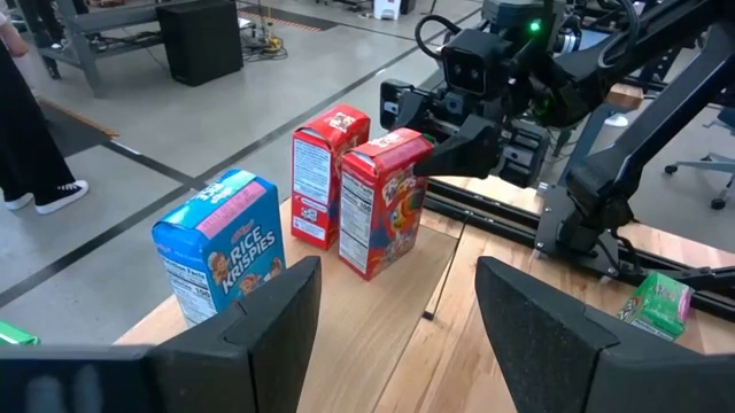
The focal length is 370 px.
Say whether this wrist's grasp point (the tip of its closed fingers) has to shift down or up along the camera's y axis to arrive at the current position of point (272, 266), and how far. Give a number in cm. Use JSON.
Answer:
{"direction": "down", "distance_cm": 2.5}

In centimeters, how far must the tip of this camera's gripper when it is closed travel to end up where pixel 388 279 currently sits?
25.1

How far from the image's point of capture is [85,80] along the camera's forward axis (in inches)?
118.77

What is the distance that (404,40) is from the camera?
4.780m

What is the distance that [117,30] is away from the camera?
310.0cm

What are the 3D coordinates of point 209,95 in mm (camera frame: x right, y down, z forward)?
(-1301, -924, 3002)

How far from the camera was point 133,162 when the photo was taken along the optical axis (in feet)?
7.226

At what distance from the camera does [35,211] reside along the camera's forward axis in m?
1.814

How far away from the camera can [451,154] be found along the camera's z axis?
12.70 inches

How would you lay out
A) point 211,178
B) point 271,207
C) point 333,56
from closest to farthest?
point 271,207 < point 211,178 < point 333,56

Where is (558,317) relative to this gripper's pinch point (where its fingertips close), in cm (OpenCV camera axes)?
(2.5, 0.1, -4.1)

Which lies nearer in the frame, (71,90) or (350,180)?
(350,180)

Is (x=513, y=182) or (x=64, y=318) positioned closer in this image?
(x=513, y=182)

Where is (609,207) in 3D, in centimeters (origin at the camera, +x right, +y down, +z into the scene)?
(34.1, -0.4, 52.7)

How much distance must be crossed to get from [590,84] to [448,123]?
167mm

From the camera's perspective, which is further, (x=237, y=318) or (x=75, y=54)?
(x=75, y=54)

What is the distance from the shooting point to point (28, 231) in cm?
171.1

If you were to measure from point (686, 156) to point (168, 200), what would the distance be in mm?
3411

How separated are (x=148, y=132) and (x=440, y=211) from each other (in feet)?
8.143

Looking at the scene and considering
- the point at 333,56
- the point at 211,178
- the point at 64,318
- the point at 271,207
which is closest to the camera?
the point at 271,207

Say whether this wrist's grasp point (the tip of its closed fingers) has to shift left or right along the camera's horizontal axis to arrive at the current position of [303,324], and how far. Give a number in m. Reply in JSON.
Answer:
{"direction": "left", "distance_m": 0.025}

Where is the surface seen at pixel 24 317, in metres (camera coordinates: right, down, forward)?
(-1.294, 0.404, 1.380)

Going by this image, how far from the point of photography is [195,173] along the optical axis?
85.16 inches

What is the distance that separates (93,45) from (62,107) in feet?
1.748

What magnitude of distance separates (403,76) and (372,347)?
3.727 metres

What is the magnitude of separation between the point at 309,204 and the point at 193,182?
199.9 cm

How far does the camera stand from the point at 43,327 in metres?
1.354
